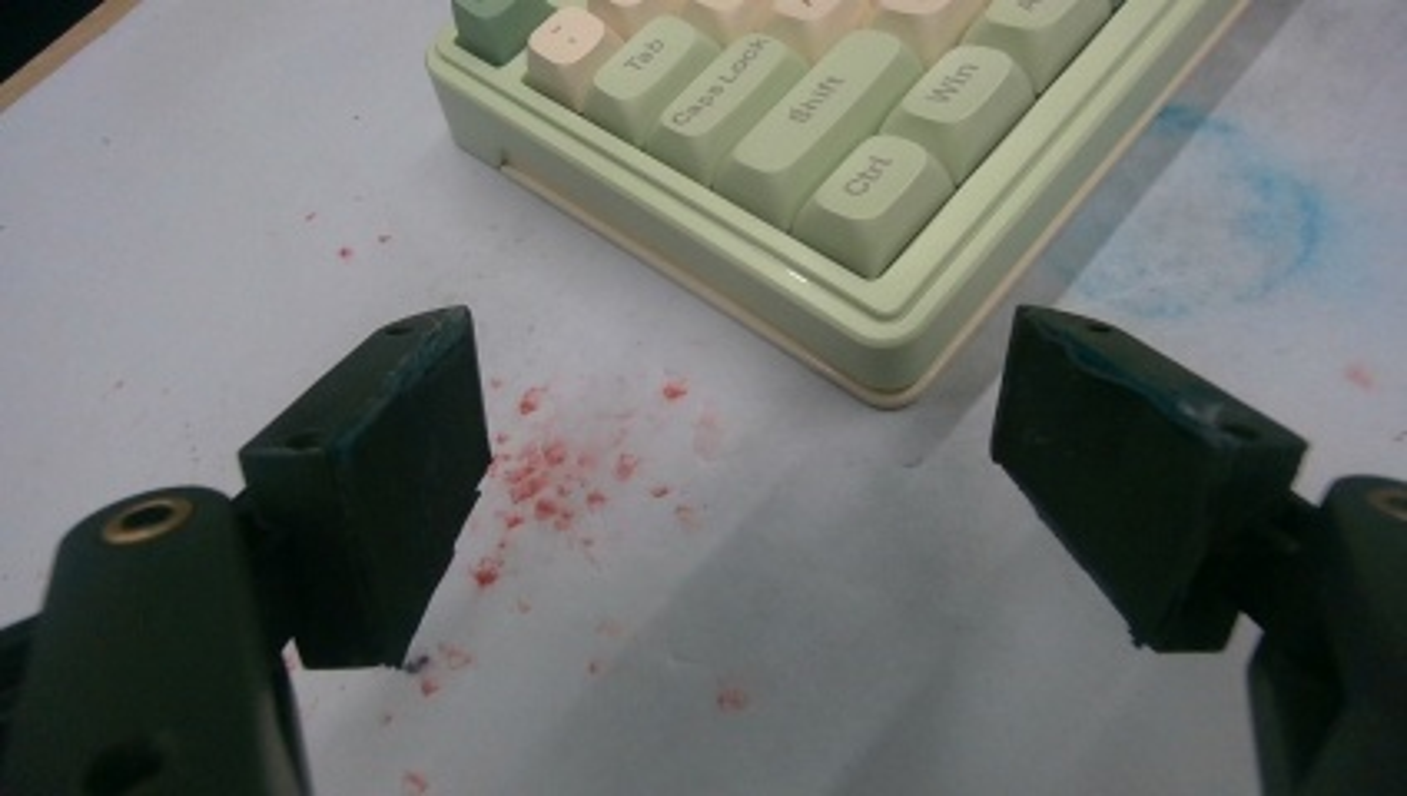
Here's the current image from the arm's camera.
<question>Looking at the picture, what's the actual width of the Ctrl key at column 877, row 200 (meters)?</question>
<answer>About 0.022 meters, judging by the image.</answer>
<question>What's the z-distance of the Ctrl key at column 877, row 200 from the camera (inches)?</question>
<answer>The Ctrl key at column 877, row 200 sits about 4.5 inches away.</answer>
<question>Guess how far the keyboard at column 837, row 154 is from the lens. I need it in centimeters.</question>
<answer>12.5 centimeters or so.</answer>
